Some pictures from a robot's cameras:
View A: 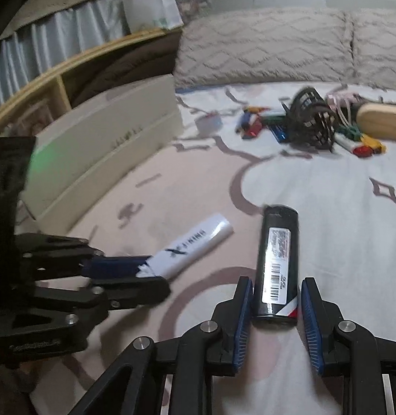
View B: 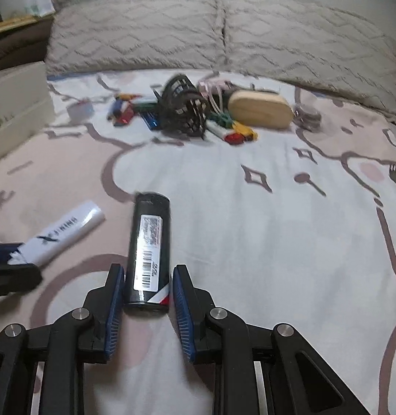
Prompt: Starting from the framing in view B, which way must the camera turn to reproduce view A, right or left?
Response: left

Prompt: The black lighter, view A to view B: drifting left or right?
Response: left

